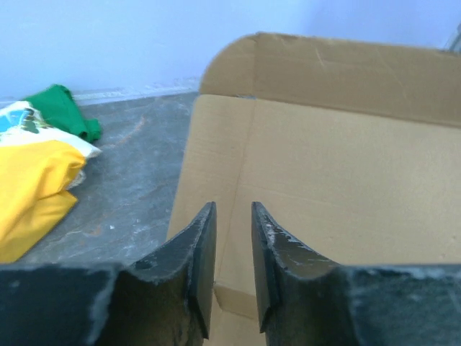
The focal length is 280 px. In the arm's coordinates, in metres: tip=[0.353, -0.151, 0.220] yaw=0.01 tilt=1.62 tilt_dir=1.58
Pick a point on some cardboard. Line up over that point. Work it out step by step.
Cardboard: at (344, 140)
Going straight down, the gripper lands at: (219, 318)
Offset right in the picture ≈ 0.100 m
Offset up in the picture ≈ 0.096 m
Picture right, in the arm's axes = (cos(yaw), sin(yaw)) = (cos(0.01), sin(0.01)) = (1.000, 0.010)
Picture up, in the arm's axes = (-sin(yaw), cos(yaw)) = (-0.010, 1.000)
Move = offset right * picture right + offset up * picture up = 0.100 * (1.000, 0.010) + 0.096 * (-0.010, 1.000) = (0.099, 0.097) m
Goal = tip + move = (0.353, -0.151) + (0.099, 0.097) = (0.452, -0.054) m
Distance to move = sqrt(0.099^2 + 0.097^2) = 0.139 m
Lined up already (within 0.02 m)? 0.139 >= 0.02, so no
